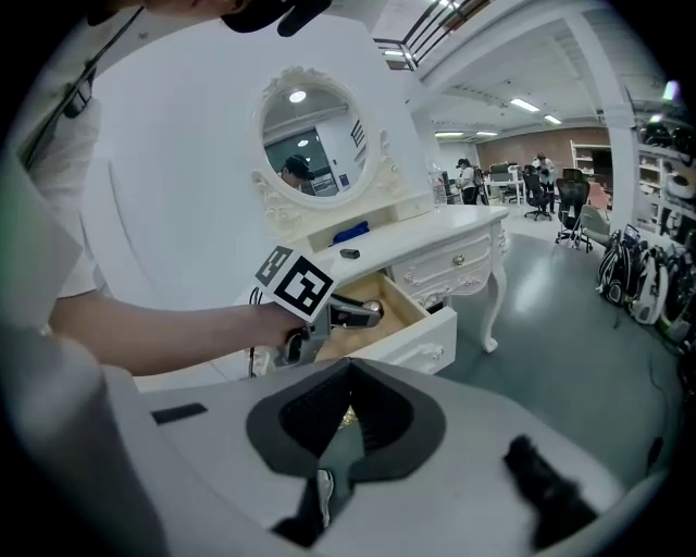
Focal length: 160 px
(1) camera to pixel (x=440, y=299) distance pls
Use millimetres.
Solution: approx. 486 mm
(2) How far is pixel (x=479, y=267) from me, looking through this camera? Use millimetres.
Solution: approx. 457 mm
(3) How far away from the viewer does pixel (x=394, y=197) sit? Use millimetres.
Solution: approx. 728 mm
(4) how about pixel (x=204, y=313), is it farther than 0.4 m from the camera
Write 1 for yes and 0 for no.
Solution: 0
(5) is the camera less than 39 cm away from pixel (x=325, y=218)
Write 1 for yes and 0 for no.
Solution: 0
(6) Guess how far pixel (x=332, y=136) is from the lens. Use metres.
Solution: approx. 4.289 m
